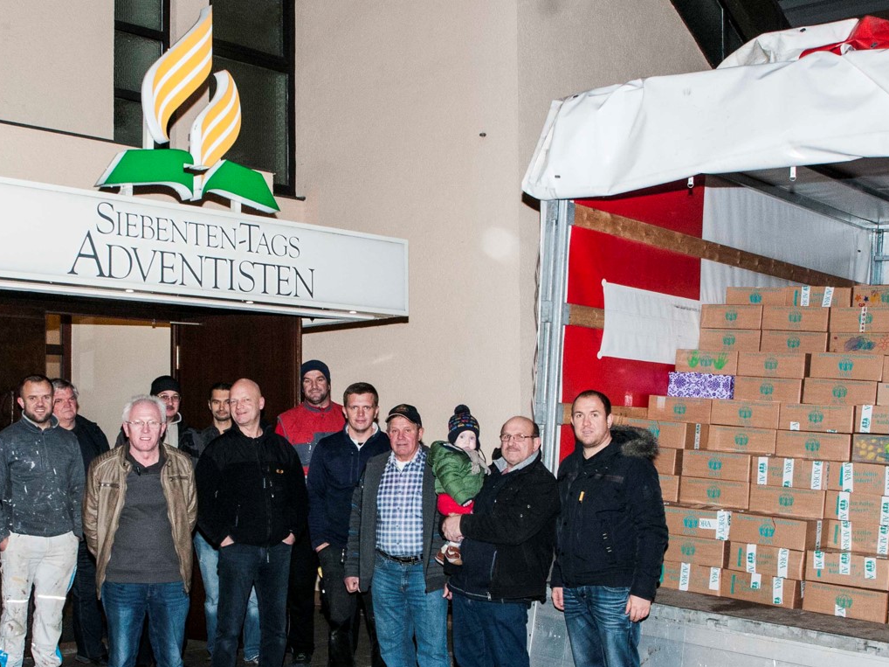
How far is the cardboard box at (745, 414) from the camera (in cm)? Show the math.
Endpoints: (710, 412), (779, 415)
Real size ≈ 39.5 cm
Size in the image = √((779 − 710)² + (415 − 412)²) = 69 px
Focal length ≈ 1080 px
Depth = focal length × real size ÷ size in the image = 1080 × 39.5 ÷ 69 = 618.3 cm
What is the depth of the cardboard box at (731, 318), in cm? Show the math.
Endpoints: (700, 316), (762, 317)
Real size ≈ 38.2 cm
Size in the image = √((762 − 700)² + (317 − 316)²) = 62 px
Depth = focal length × real size ÷ size in the image = 1080 × 38.2 ÷ 62 = 665.4 cm
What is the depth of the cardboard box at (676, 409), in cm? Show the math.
Endpoints: (648, 407), (710, 411)
Real size ≈ 37.1 cm
Size in the image = √((710 − 648)² + (411 − 407)²) = 62 px
Depth = focal length × real size ÷ size in the image = 1080 × 37.1 ÷ 62 = 646.3 cm
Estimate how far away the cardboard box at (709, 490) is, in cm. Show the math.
Endpoints: (679, 490), (749, 496)
Real size ≈ 39.6 cm
Size in the image = √((749 − 679)² + (496 − 490)²) = 70 px
Depth = focal length × real size ÷ size in the image = 1080 × 39.6 ÷ 70 = 611.0 cm
